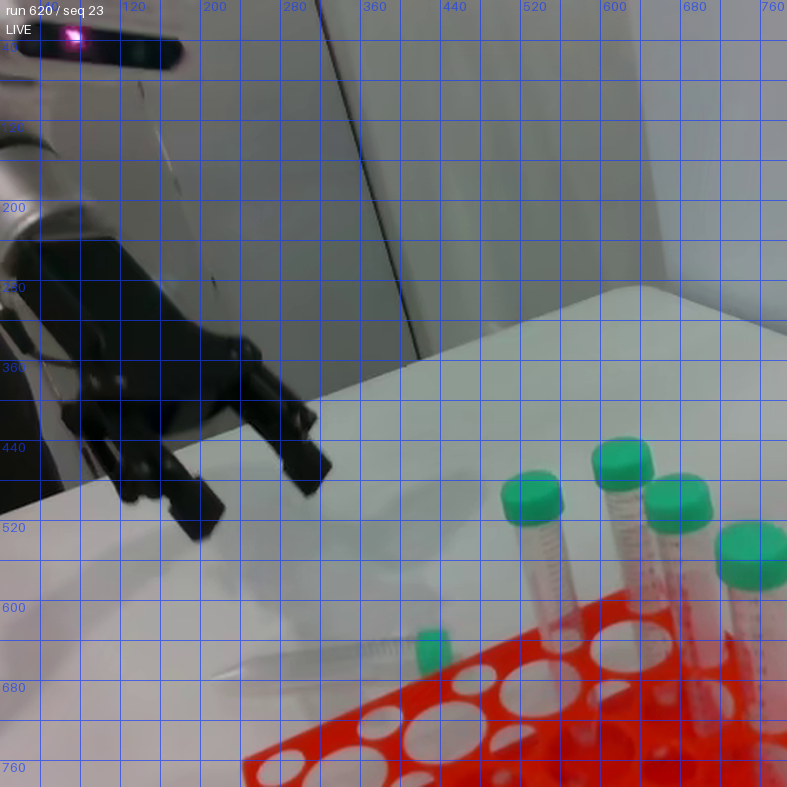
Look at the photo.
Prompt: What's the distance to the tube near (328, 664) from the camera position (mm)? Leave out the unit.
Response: 477

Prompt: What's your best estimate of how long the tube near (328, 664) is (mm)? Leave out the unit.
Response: 116

